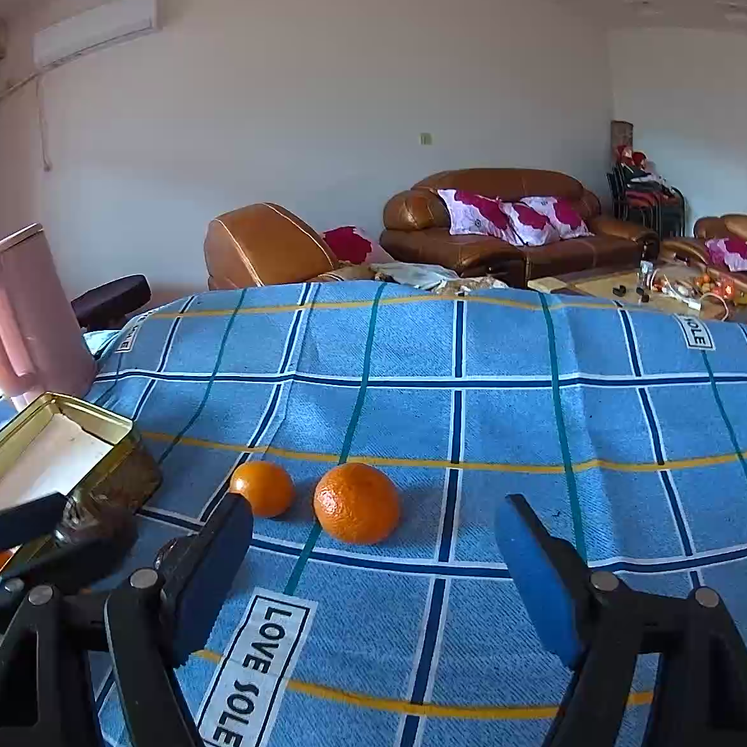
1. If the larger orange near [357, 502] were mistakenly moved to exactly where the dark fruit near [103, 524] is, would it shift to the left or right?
left
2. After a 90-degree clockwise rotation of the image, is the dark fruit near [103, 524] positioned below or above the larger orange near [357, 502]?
above
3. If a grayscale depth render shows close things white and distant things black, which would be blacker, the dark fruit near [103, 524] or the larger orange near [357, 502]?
the larger orange
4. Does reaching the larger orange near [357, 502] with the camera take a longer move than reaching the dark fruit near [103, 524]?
yes
